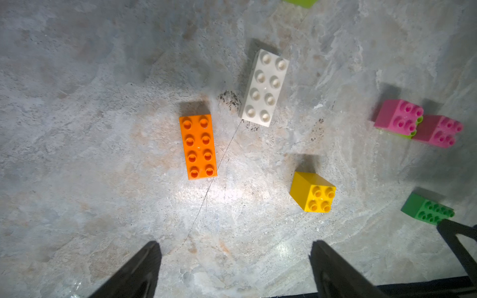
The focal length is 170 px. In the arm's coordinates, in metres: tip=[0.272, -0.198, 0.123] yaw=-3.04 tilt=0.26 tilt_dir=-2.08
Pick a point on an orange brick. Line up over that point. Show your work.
Orange brick: at (196, 125)
Going straight down, the gripper lands at: (221, 170)
Offset right in the image ~ -0.026 m
Offset up in the image ~ 0.055 m
Image right, in the arm's axes = (cos(yaw), sin(yaw)) = (cos(-3.04), sin(-3.04)) = (-0.995, -0.101)
Image up, in the arm's axes = (-sin(yaw), cos(yaw)) = (0.101, -0.995)
Move = offset right * image right + offset up * image up = -0.026 * (-0.995, -0.101) + 0.055 * (0.101, -0.995) = (0.031, -0.052) m
Goal = tip + move = (0.272, -0.198) + (0.031, -0.052) = (0.303, -0.250) m
Length of the move = sqrt(0.031**2 + (-0.052)**2) = 0.061 m
Lined up to begin with (within 0.02 m)? 0.061 >= 0.02, so no
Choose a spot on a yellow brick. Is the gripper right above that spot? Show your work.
Yellow brick: at (312, 191)
Going straight down, the gripper lands at: (221, 170)
Offset right in the image ~ 0.098 m
Offset up in the image ~ -0.015 m
Image right, in the arm's axes = (cos(yaw), sin(yaw)) = (cos(-3.04), sin(-3.04)) = (-0.995, -0.101)
Image up, in the arm's axes = (-sin(yaw), cos(yaw)) = (0.101, -0.995)
Move = offset right * image right + offset up * image up = 0.098 * (-0.995, -0.101) + (-0.015) * (0.101, -0.995) = (-0.099, 0.005) m
Goal = tip + move = (0.272, -0.198) + (-0.099, 0.005) = (0.173, -0.193) m
Length of the move = sqrt((-0.099)**2 + 0.005**2) = 0.099 m
Lined up (within 0.02 m)? 0.099 >= 0.02, so no
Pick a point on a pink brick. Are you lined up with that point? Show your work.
Pink brick: at (400, 113)
Going straight down, the gripper lands at: (221, 170)
Offset right in the image ~ 0.203 m
Offset up in the image ~ 0.065 m
Image right, in the arm's axes = (cos(yaw), sin(yaw)) = (cos(-3.04), sin(-3.04)) = (-0.995, -0.101)
Image up, in the arm's axes = (-sin(yaw), cos(yaw)) = (0.101, -0.995)
Move = offset right * image right + offset up * image up = 0.203 * (-0.995, -0.101) + 0.065 * (0.101, -0.995) = (-0.195, -0.085) m
Goal = tip + move = (0.272, -0.198) + (-0.195, -0.085) = (0.077, -0.283) m
Length of the move = sqrt((-0.195)**2 + (-0.085)**2) = 0.213 m
Lined up (within 0.02 m)? 0.213 >= 0.02, so no
